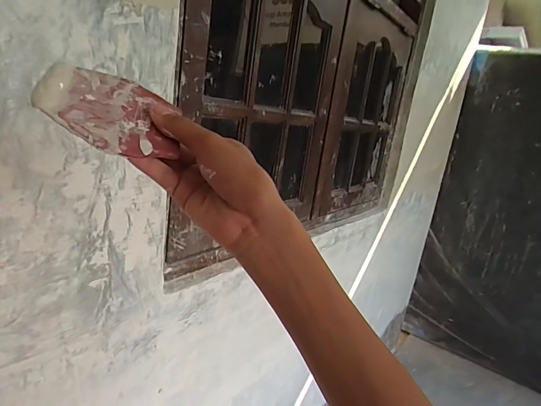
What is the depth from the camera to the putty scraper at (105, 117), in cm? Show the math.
Edges: (41, 77), (179, 156)
Physical size parallel to the image plane: about 11.3 cm
Size in the image = sqrt((179 - 41)^2 + (156 - 77)^2) = 159 px
Focal length: about 370 px
Depth = focal length * physical size / size in the image = 370 * 11.3 / 159 = 26.3 cm
